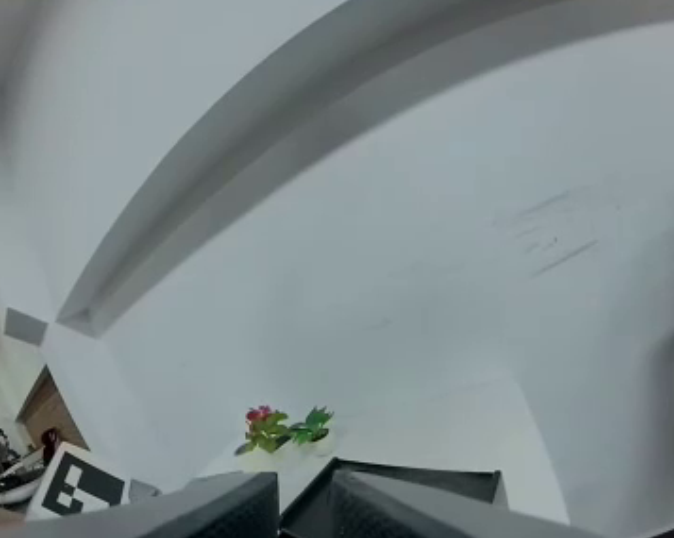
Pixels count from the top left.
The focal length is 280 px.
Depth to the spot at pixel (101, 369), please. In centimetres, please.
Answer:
92.7 cm
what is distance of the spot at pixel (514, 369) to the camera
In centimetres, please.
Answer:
50.2 cm
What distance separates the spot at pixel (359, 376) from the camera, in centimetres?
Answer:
60.6 cm
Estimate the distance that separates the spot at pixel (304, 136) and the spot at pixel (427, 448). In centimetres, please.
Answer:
62.6 cm
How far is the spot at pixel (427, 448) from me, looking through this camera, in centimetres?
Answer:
40.7 cm
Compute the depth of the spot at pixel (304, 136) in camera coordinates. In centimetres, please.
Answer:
57.9 cm
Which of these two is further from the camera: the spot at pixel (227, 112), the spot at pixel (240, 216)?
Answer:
The spot at pixel (240, 216)
